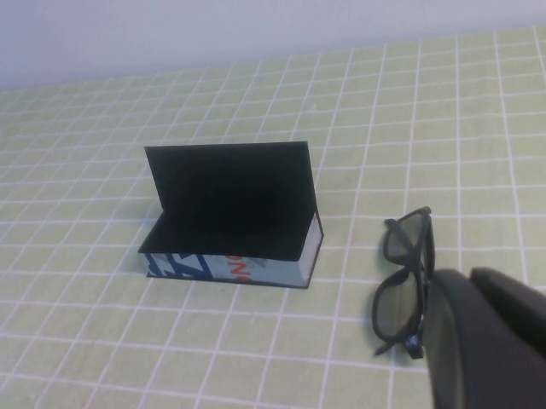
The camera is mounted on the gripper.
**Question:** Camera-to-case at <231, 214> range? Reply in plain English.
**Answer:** 489 mm from the camera.

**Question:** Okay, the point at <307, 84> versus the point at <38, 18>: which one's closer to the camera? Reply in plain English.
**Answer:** The point at <307, 84> is closest.

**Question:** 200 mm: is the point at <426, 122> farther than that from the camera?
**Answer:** yes

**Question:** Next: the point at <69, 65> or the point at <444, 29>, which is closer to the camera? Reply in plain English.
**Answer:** Should be the point at <444, 29>.

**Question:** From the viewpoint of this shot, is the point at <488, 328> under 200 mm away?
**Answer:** yes

